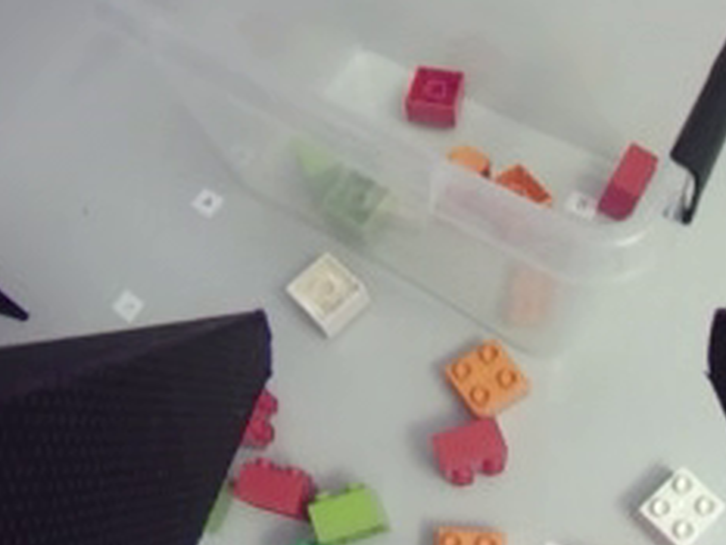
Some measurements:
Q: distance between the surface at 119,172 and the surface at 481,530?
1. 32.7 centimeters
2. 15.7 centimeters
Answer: 1
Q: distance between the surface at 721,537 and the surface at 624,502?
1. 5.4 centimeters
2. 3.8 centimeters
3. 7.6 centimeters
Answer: 1
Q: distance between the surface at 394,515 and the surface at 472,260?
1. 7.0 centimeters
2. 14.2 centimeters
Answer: 2
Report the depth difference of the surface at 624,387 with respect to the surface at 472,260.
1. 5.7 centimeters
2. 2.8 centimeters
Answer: 1
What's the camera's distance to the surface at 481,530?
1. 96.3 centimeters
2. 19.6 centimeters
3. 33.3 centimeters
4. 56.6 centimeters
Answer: 3
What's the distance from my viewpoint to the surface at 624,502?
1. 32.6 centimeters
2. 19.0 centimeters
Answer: 1
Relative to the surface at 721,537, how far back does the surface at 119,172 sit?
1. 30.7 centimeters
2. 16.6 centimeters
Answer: 2
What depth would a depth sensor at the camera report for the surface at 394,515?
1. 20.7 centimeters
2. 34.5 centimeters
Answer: 2
